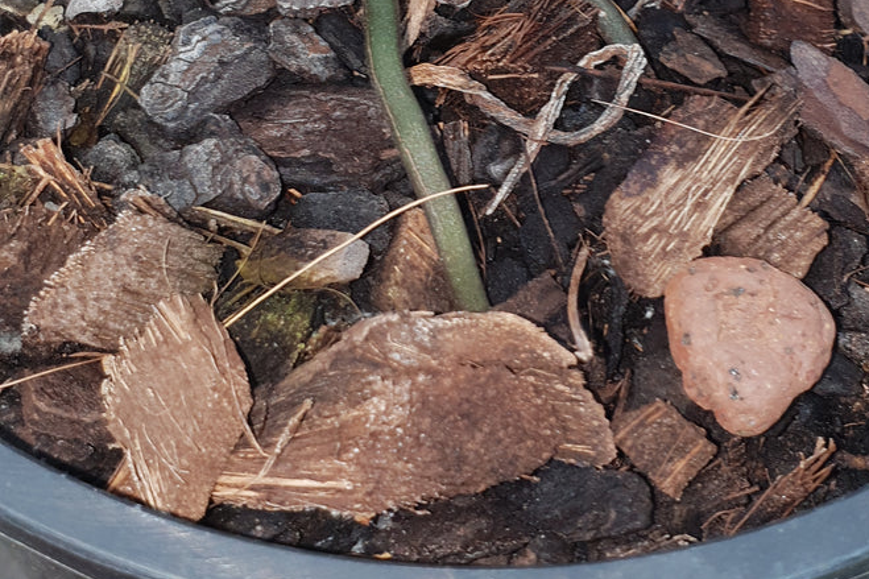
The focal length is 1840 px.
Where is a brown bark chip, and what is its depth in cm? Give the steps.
Position in the image: (418, 416)
Endpoints: (227, 468), (580, 383)
Size in the image = √((580 - 227)² + (468 - 383)²) = 363 px
Actual size ≈ 8.7 cm
Depth = focal length × actual size / size in the image = 1840 × 8.7 / 363 = 44.1 cm
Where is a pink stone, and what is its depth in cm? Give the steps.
Position in the image: (745, 339)
Endpoints: (700, 259), (783, 409)
Size in the image = √((783 - 700)² + (409 - 259)²) = 171 px
Actual size ≈ 4.2 cm
Depth = focal length × actual size / size in the image = 1840 × 4.2 / 171 = 45.2 cm
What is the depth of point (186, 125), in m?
0.479
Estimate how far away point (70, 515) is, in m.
0.396
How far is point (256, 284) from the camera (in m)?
0.465
